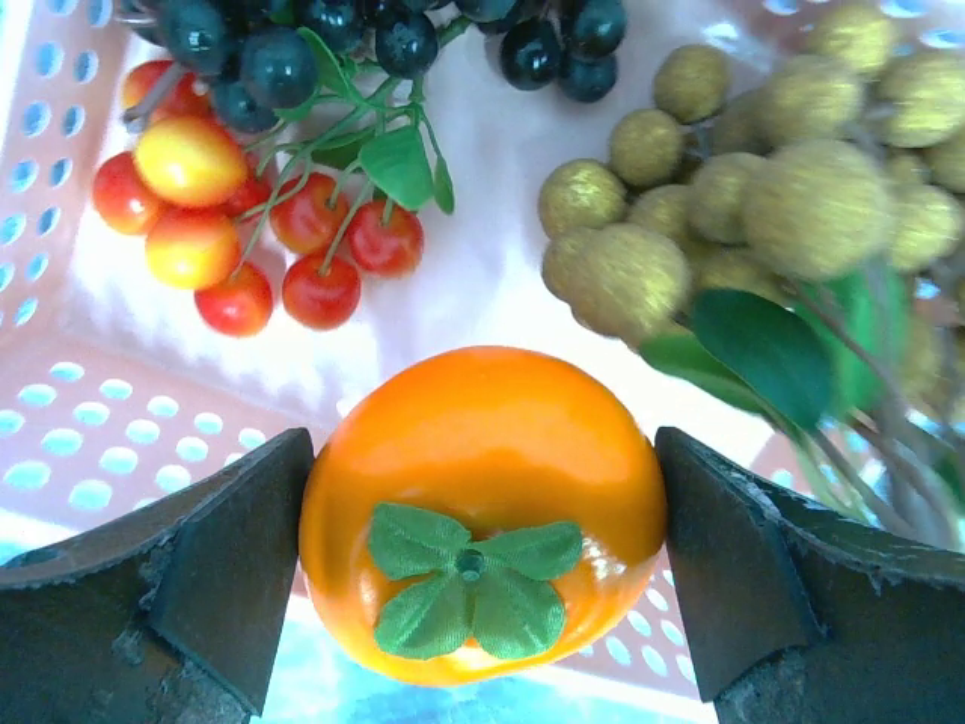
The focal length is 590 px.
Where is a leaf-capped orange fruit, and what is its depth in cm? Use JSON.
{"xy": [498, 438], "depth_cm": 10.7}
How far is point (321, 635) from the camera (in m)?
0.26
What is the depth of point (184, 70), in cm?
15.1
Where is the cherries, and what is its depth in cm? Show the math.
Location: (302, 242)
Edge pixels: (292, 193), (331, 239)
Apparent size = √((331 - 292)² + (239 - 193)²) = 60 px
Real size ≈ 1.7 cm
Distance = focal length · real size / apparent size = 590 · 1.7 / 60 = 16.7 cm
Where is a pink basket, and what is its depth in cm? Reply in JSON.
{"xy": [91, 453], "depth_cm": 15.8}
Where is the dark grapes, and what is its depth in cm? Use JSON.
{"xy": [302, 46], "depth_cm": 13.8}
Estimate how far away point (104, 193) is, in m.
0.17
